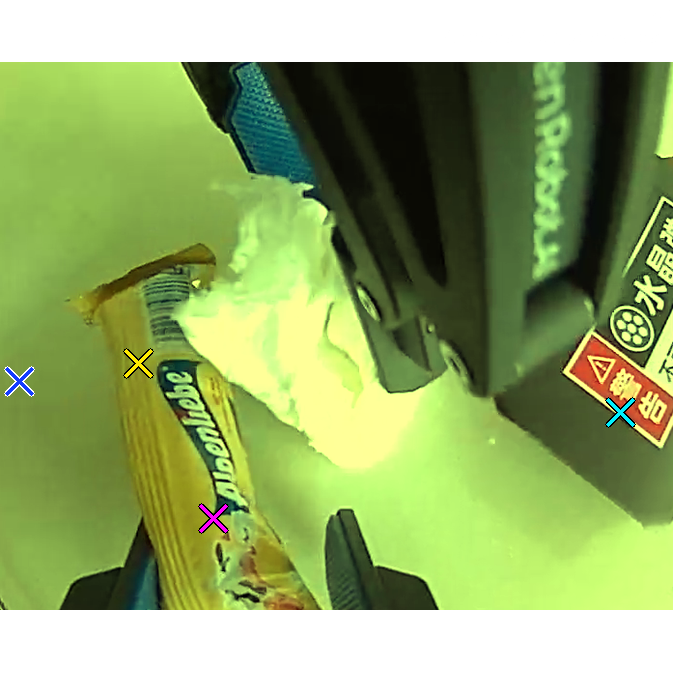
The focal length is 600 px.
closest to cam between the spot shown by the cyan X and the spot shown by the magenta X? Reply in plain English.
Pretty sure it's the spot shown by the magenta X.
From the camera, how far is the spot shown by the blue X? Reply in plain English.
I'd estimate 6.3 inches.
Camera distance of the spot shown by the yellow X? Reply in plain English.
4.9 inches.
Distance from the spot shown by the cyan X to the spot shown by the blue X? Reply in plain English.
approx 6.4 inches
